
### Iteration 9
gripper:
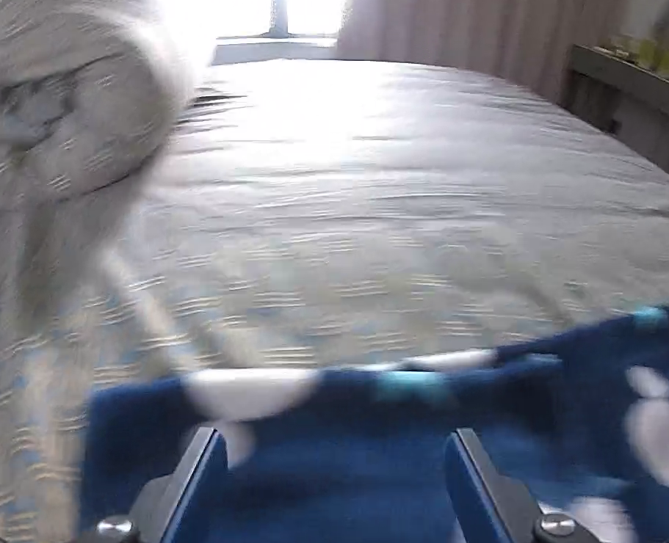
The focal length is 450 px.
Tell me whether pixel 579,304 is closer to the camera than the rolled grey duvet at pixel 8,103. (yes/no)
Yes.
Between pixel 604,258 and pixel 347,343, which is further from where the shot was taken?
pixel 604,258
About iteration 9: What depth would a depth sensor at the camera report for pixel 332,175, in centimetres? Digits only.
54.7
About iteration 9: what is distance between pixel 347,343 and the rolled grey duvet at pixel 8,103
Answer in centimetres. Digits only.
51.5

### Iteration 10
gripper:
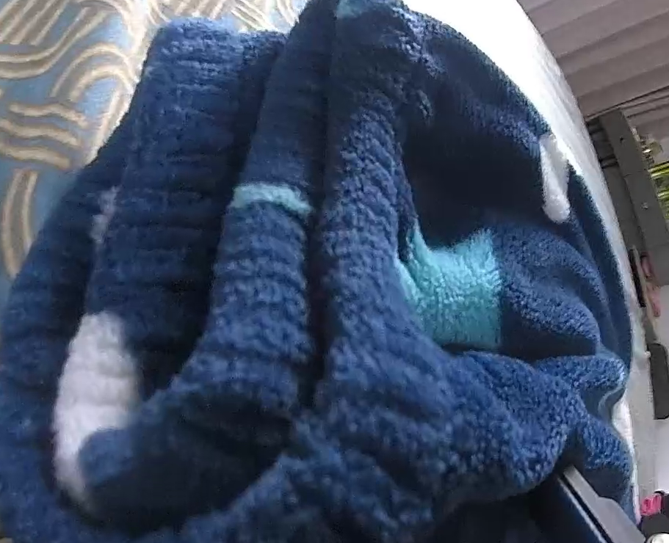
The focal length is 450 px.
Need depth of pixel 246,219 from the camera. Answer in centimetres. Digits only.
7.1

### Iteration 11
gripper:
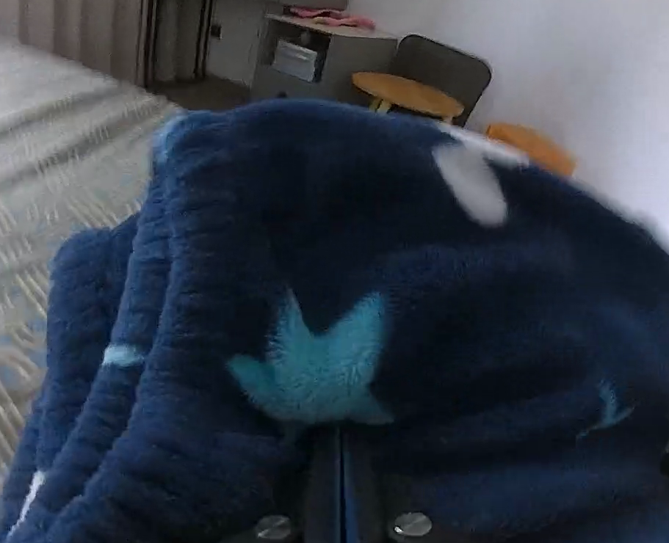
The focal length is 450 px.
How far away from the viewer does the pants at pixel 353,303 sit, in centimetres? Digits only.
12.4
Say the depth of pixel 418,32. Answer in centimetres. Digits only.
165.7
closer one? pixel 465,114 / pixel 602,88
pixel 602,88
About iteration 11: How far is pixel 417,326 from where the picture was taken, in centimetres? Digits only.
12.5
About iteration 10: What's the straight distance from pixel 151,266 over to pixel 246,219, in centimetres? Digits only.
1.8
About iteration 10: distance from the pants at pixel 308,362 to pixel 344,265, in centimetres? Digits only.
1.5
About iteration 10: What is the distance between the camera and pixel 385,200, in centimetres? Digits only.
7.2
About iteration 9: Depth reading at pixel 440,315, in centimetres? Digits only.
33.9
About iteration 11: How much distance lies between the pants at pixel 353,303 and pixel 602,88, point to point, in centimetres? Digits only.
165.0
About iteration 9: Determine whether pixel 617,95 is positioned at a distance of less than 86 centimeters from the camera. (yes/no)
No.
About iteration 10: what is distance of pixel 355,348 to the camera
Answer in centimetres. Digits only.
6.0
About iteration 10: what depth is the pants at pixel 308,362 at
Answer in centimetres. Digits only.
6.2
